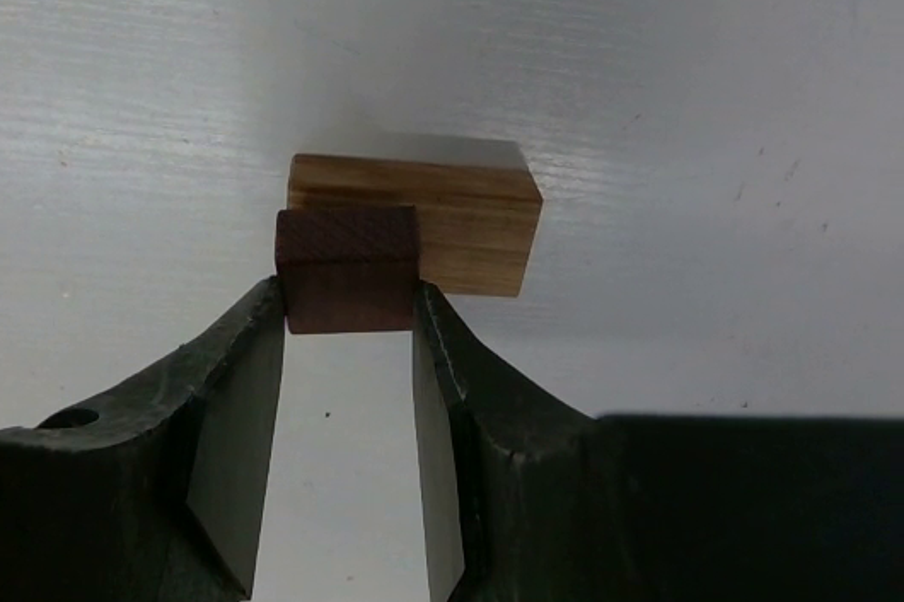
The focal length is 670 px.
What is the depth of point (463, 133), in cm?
16.1
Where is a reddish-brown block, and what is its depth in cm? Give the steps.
Position in the image: (345, 260)
Edge pixels: (279, 272), (419, 268)
Apparent size = √((419 − 279)² + (272 − 268)²) = 140 px
Physical size ≈ 2.8 cm
Depth = focal length × physical size / apparent size = 670 × 2.8 / 140 = 13.4 cm
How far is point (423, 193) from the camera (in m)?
0.15
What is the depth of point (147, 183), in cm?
16.6
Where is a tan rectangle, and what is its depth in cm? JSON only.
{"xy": [478, 212], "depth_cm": 15.7}
